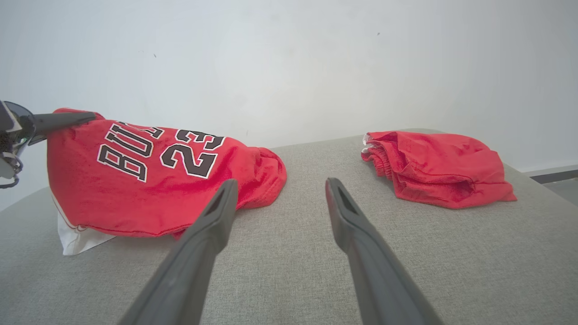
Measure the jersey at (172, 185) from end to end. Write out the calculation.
Physical size ≈ 28.3 cm
Edges: (47, 164), (272, 202)
Size in pixels = √((272 − 47)² + (202 − 164)²) = 228 px
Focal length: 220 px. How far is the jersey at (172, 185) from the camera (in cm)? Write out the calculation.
Depth = focal length × physical size ÷ size in pixels = 220 × 28.3 ÷ 228 = 27.3 cm
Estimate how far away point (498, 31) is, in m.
0.522
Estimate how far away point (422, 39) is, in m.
0.541
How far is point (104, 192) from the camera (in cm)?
27.7
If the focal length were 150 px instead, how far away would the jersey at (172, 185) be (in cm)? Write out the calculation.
Depth = focal length × physical size ÷ size in pixels = 150 × 28.3 ÷ 228 = 18.6 cm
